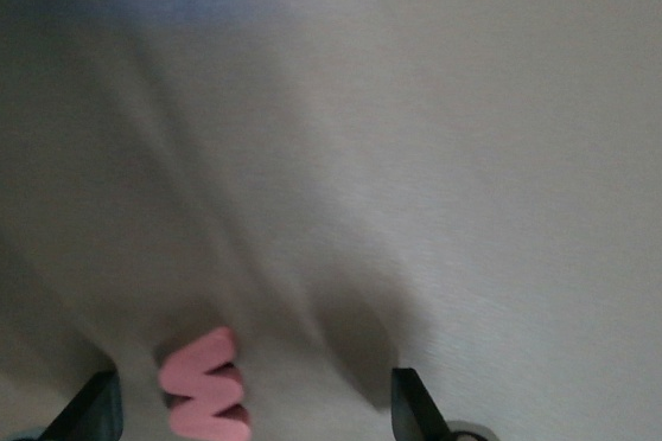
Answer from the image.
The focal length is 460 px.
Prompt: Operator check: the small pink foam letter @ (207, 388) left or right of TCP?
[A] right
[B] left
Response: [B]

